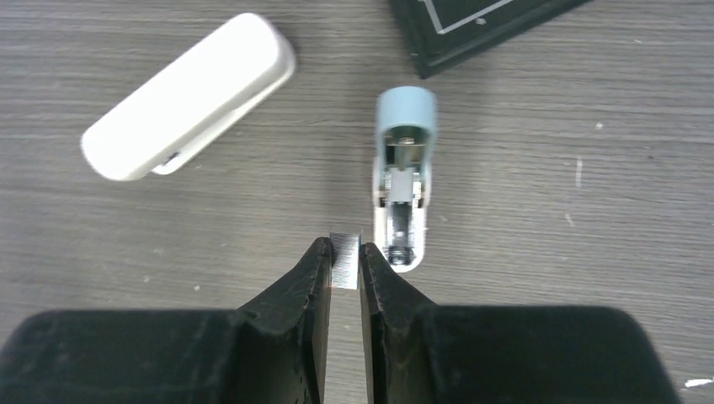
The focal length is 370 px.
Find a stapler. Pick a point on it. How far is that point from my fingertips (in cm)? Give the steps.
Where the fingertips would meet: pixel (345, 250), depth ≈ 14.9 cm
Stapler: pixel (405, 134), depth ≈ 13.3 cm
Ahead = object depth - fingertip depth = 13.3 - 14.9 = -1.6 cm
Right of the fingertips ≈ 2.2 cm
Down from the fingertips ≈ -4.4 cm
Total distance = √(ahead² + right² + down²) = √((-1.6)² + 2.2² + (-4.4)²) = 5.2 cm
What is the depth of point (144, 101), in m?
0.16
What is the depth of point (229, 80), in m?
0.16
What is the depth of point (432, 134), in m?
0.13
